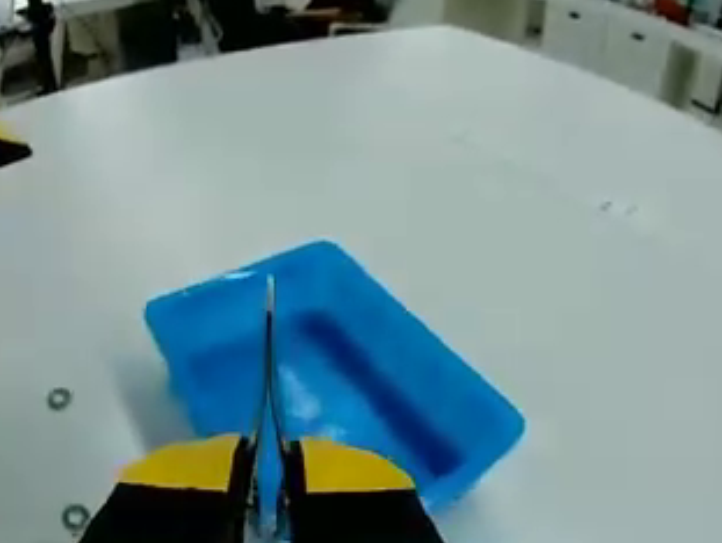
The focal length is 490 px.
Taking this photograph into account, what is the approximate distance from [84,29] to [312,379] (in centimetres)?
289.8

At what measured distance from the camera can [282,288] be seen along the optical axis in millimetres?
299

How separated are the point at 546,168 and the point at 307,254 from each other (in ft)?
1.193

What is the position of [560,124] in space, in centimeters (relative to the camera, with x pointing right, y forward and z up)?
(30.1, 65.8, 20.2)

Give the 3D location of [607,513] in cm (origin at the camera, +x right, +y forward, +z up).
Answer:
(14.3, 22.7, -13.8)

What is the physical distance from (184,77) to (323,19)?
146.4 cm

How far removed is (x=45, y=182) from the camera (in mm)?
421

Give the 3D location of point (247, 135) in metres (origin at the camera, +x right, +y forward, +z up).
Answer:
(-0.129, 0.536, 0.155)

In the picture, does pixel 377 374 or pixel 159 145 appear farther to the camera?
pixel 159 145

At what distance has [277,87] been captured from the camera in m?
0.676

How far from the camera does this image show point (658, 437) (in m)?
0.266

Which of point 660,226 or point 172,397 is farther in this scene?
point 660,226

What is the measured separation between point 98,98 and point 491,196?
55.6 centimetres

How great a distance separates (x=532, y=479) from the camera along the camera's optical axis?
0.246m

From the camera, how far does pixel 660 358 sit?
0.319 m

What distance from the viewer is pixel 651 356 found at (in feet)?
1.054

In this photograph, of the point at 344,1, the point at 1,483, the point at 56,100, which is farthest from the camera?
the point at 344,1

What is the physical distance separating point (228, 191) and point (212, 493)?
0.391 meters

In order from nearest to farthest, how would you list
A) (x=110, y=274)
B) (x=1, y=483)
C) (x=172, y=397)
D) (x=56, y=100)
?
(x=1, y=483), (x=172, y=397), (x=110, y=274), (x=56, y=100)

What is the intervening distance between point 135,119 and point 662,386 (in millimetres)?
631

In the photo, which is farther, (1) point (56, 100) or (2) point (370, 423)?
(1) point (56, 100)

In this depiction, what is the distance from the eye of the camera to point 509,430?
0.696 ft

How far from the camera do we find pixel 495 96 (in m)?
0.727
